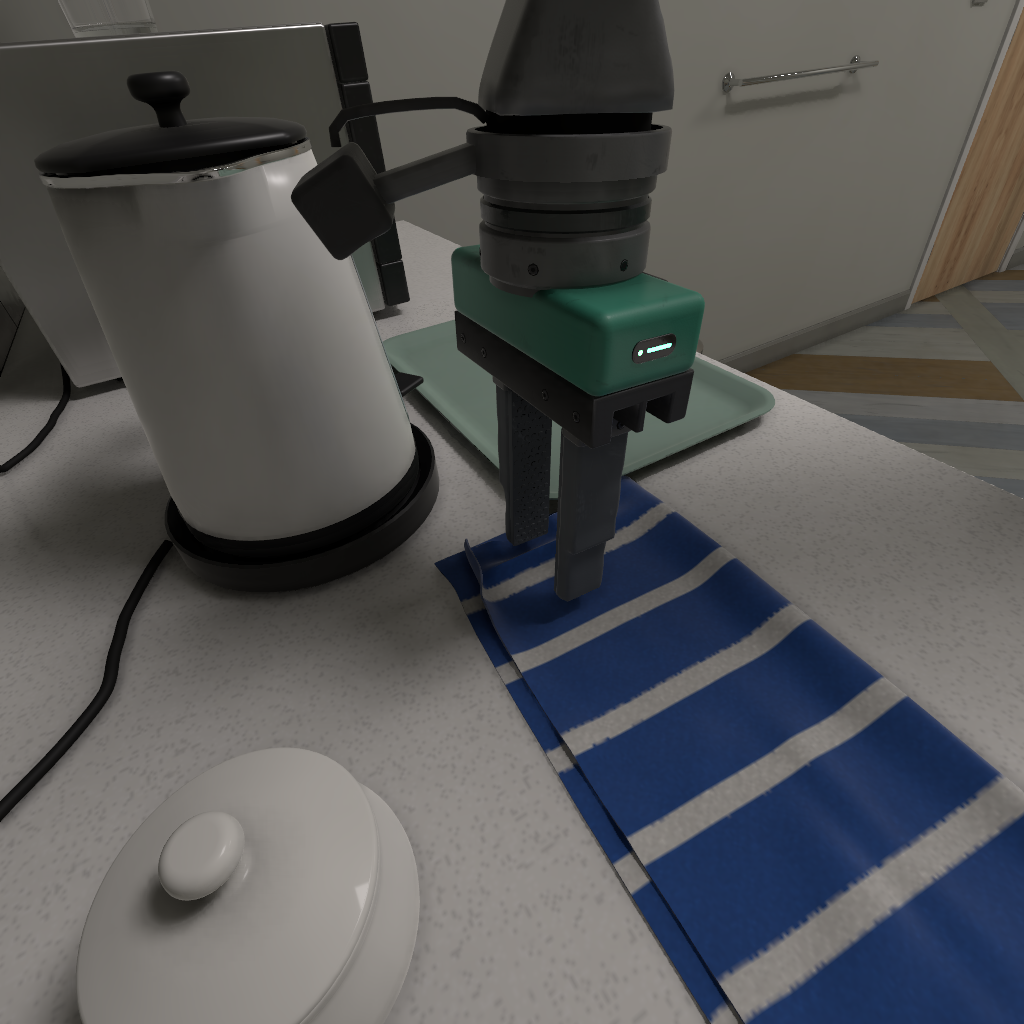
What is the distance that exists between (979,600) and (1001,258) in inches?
154.80

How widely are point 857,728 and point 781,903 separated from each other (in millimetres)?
83

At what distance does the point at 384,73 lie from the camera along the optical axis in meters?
1.23

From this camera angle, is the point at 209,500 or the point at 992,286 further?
the point at 992,286

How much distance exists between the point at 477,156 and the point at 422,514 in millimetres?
224

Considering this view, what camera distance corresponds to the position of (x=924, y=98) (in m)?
2.10

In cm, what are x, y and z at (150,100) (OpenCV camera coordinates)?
(-15.4, -17.5, 23.8)

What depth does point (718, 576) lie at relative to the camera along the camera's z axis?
0.31m

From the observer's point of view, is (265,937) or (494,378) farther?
(494,378)

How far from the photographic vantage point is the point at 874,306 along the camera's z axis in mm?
2645

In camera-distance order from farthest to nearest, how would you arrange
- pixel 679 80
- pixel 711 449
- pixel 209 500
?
pixel 679 80 > pixel 711 449 > pixel 209 500

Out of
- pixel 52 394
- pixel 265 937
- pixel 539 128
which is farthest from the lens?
pixel 52 394

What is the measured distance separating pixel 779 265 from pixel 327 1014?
2.56 m

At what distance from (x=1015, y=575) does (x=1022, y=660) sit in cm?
6.2

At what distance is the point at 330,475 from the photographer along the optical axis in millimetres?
313

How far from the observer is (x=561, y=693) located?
0.27 m

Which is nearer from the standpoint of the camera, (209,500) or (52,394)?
(209,500)

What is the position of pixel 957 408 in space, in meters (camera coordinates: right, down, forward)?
(1.654, -0.384, 2.079)

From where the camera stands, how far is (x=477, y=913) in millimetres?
202

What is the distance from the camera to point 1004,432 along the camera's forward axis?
1.94m

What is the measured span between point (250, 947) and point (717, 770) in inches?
6.94

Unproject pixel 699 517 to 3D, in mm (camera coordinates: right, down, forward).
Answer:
(120, 4, 358)

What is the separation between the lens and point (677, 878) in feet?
0.67
